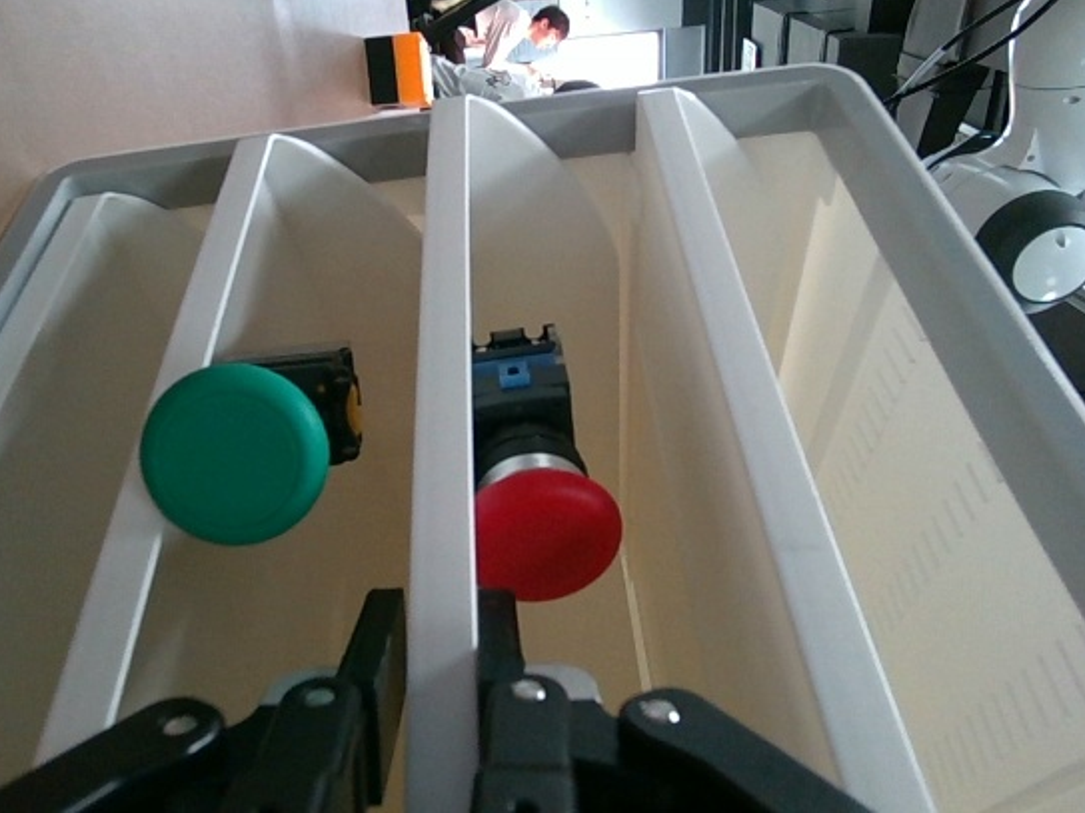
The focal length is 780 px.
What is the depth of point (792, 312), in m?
0.302
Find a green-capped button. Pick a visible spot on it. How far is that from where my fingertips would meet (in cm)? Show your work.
Where the fingertips would meet: pixel (441, 635), depth ≈ 16.4 cm
Green-capped button: pixel (232, 434), depth ≈ 15.7 cm
Ahead = object depth − fingertip depth = 15.7 − 16.4 = -0.7 cm
Right of the fingertips ≈ -4.2 cm
Down from the fingertips ≈ -4.4 cm
Straight-line distance = √(ahead² + right² + down²) = √((-0.7)² + (-4.2)² + (-4.4)²) = 6.1 cm
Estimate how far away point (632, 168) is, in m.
0.272
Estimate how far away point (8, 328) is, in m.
0.232
